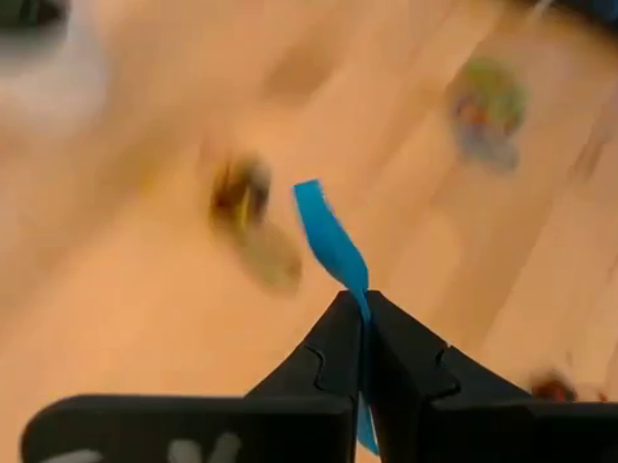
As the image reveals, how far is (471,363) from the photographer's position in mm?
67

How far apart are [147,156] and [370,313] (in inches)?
11.91

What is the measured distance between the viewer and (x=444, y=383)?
0.060 meters

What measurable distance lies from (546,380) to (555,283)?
0.080 metres

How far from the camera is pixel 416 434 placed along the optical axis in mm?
62

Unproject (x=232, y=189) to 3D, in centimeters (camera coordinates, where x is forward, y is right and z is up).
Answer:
(32.8, -6.0, 3.3)

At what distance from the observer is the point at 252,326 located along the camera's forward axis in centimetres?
30.4

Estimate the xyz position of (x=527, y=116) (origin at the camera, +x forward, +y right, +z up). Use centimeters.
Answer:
(40.6, 21.3, 11.3)

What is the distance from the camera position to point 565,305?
0.341m

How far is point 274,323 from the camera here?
12.09 inches

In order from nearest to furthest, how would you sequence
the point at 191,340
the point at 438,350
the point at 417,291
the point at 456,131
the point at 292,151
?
the point at 438,350
the point at 191,340
the point at 417,291
the point at 292,151
the point at 456,131

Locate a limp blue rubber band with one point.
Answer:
[328, 245]

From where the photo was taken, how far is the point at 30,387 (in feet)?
0.894

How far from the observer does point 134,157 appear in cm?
34.1

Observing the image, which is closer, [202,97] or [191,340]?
[191,340]

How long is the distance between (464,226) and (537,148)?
12.0 cm

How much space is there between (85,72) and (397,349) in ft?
1.121

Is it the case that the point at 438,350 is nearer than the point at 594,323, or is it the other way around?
the point at 438,350
